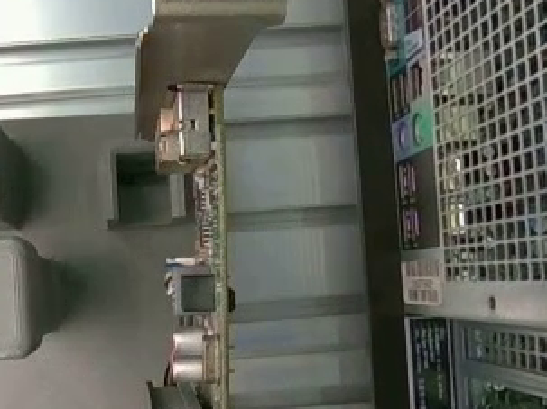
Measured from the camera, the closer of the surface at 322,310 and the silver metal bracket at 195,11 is the silver metal bracket at 195,11.
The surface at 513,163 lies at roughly 8.8 inches from the camera.
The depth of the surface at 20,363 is 11.2 inches.
